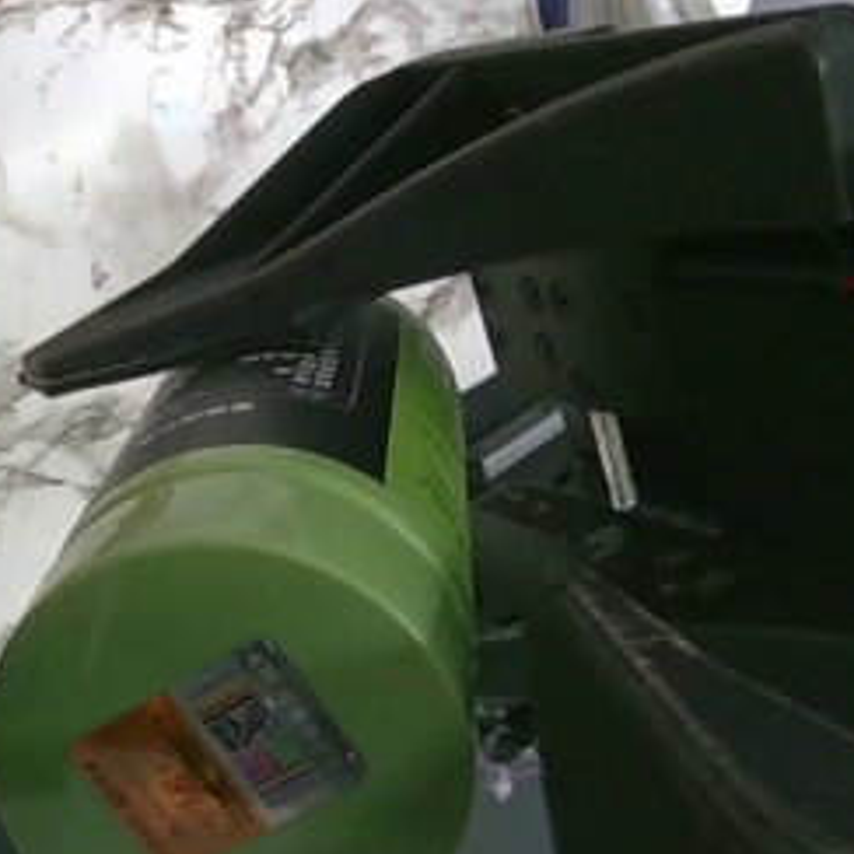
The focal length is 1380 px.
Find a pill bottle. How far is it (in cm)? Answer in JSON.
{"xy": [229, 729], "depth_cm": 13.5}
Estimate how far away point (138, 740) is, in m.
0.137
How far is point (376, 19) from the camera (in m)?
0.550
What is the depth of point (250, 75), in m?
0.505
